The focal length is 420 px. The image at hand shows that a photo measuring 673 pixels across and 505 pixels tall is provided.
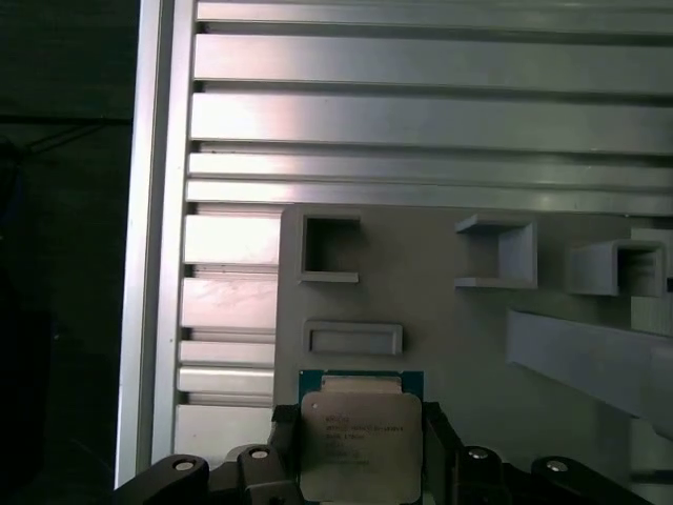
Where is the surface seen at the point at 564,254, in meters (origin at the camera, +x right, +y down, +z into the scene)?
(0.142, -0.002, 0.257)

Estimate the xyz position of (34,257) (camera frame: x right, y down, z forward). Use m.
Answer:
(-0.815, 0.001, 1.121)

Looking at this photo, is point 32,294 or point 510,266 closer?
point 510,266

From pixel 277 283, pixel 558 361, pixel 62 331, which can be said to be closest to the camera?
pixel 558 361

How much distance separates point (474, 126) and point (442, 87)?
3.3cm

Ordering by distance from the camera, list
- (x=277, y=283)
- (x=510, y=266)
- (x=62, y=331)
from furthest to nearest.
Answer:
(x=62, y=331) → (x=277, y=283) → (x=510, y=266)

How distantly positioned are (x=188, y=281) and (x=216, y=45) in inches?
6.09

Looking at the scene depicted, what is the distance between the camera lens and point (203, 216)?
0.876 ft

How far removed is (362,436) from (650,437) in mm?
225

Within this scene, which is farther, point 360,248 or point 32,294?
point 32,294

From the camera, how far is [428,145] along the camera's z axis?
0.268m

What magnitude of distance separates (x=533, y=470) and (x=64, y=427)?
1.308 meters

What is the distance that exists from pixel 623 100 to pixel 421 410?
25.3cm

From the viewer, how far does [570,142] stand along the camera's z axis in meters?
0.267

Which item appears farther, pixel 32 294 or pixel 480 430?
pixel 32 294

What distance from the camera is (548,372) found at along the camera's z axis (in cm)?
20.9

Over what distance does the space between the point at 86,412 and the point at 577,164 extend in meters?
1.249

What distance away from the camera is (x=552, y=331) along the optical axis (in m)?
0.205

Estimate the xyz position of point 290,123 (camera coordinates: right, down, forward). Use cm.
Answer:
(-2.8, -8.6, 26.9)

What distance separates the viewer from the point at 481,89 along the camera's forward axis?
0.886 ft

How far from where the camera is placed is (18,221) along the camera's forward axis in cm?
112.6

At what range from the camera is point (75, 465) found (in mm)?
1087

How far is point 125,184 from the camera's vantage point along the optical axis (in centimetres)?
112.8
